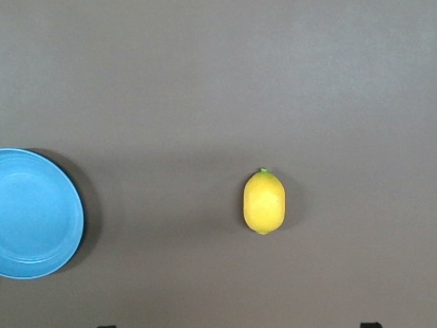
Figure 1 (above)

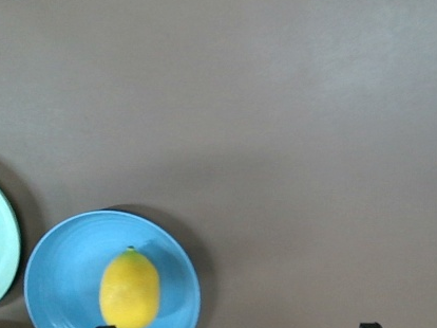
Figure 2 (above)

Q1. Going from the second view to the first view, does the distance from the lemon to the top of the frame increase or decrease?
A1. decrease

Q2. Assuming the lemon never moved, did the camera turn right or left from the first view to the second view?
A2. right

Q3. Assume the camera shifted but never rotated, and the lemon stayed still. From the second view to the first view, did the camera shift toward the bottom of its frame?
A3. yes

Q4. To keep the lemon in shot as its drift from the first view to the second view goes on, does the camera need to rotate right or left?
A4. left

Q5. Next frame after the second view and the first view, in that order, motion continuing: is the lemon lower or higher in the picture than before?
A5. higher

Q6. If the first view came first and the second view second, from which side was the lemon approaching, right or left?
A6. right

